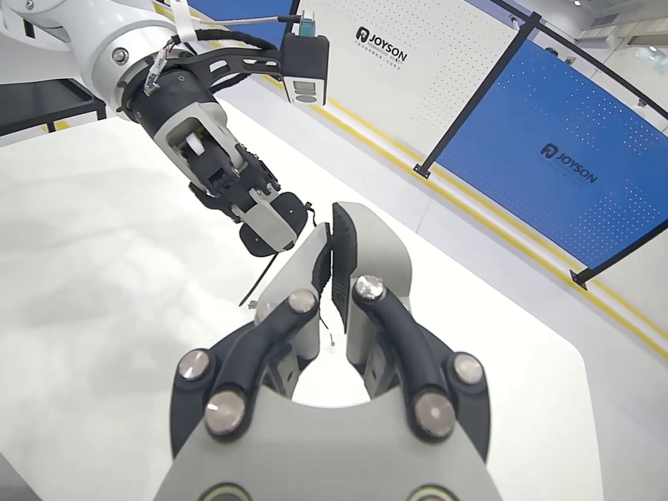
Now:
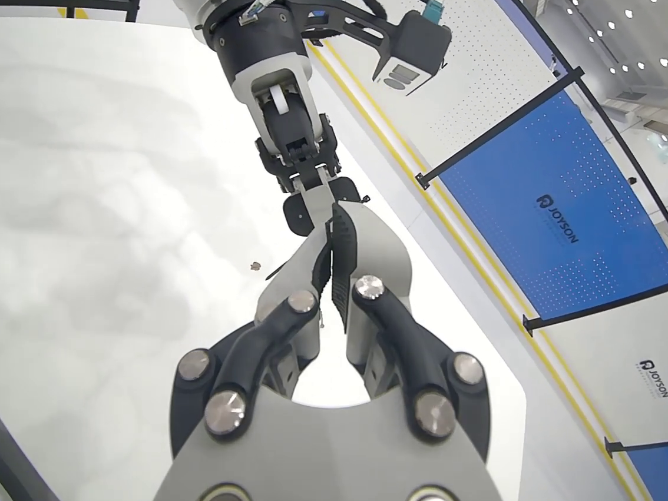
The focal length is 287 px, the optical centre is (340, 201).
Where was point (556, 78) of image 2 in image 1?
[516, 30]
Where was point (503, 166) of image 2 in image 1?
[497, 131]
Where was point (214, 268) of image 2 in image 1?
[216, 310]
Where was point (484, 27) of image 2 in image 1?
[431, 9]
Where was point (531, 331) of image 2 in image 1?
[583, 284]
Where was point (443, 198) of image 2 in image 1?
[448, 181]
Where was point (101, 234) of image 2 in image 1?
[108, 308]
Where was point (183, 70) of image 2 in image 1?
[151, 145]
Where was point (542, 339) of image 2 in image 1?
[598, 289]
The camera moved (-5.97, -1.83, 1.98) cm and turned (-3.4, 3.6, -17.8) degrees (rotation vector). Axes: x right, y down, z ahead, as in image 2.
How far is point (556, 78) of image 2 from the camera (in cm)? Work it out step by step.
Match in image 1: (516, 30)
Lens distortion: too large to triangulate
Depth: about 148.8 cm
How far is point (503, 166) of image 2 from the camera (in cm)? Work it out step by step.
Match in image 1: (497, 131)
Lens distortion: small
Corrected for the turn = (497, 131) rotated by (3.4, -3.6, 17.8) degrees = (492, 163)
Parallax in x = 492 - 503 = -11 px
Pixels from centre = 492 - 340 = 152 px
Depth = (focal length * move right - pixels from centre * move ahead) / parallax = (287 * (-5.97) - 152 * 1.98) / (-11) = (-1713.39 - 300.96) / (-11) = -2014.35 / (-11) = 183.1 cm
